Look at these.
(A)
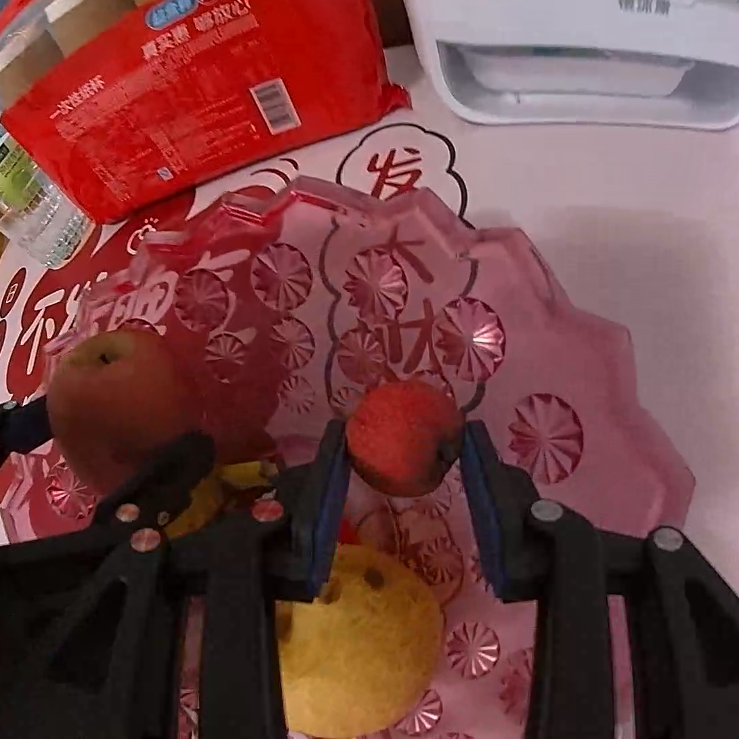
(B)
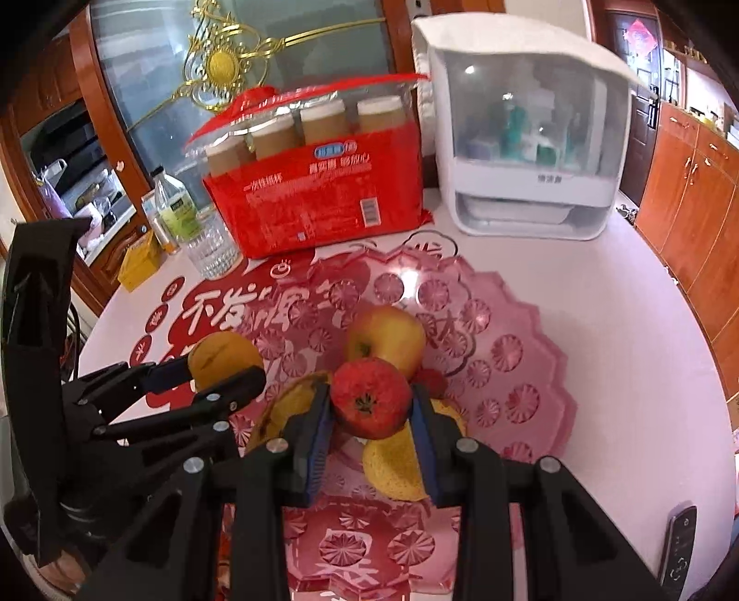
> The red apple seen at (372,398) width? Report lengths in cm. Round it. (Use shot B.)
Approximately 3 cm.
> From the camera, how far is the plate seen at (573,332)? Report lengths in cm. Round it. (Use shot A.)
Approximately 12 cm.
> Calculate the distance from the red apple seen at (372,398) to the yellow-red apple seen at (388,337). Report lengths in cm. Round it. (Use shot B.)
Approximately 10 cm.
